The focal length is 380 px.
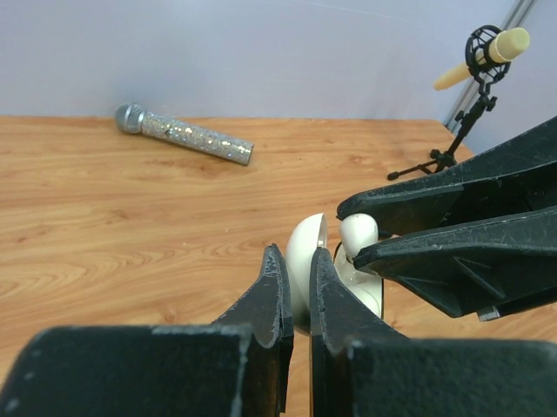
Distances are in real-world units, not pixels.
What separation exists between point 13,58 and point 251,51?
361 mm

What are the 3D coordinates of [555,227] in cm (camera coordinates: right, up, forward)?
(10.2, -0.7, 13.0)

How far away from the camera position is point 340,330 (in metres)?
0.072

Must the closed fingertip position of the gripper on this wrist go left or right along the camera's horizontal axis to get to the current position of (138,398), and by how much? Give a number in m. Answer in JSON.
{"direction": "left", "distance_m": 0.021}

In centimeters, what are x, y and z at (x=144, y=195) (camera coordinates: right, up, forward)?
(-19.5, 2.0, 56.6)

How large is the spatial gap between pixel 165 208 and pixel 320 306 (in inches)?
19.67

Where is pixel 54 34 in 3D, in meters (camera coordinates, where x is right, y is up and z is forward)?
(-0.323, 0.252, 0.566)

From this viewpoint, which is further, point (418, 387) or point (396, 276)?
point (396, 276)

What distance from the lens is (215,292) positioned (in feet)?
1.555

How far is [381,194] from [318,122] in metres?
0.721

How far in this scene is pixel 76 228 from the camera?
49.9cm

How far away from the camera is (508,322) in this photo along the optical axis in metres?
0.540

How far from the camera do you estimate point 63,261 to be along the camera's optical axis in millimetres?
460

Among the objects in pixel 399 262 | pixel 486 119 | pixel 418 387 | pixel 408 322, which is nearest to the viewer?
pixel 418 387

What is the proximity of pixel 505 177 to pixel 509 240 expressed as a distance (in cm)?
2.9

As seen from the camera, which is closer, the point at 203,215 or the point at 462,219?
the point at 462,219

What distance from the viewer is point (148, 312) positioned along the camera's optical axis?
1.436ft

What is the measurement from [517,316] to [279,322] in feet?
2.030

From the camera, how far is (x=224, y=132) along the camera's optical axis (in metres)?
0.727

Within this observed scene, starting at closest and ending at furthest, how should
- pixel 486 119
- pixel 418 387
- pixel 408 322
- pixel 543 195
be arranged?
pixel 418 387 → pixel 543 195 → pixel 408 322 → pixel 486 119

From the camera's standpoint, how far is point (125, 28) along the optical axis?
23.22 inches

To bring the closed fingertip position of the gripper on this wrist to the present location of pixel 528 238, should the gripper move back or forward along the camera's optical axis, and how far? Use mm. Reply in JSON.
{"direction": "back", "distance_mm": 19}

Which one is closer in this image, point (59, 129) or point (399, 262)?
point (399, 262)

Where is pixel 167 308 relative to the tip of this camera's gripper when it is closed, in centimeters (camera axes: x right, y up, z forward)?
(-13.8, -9.8, 29.7)

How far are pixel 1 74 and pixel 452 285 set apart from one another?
0.678 metres

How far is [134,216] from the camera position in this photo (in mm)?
533

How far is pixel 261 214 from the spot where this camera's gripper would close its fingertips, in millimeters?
445
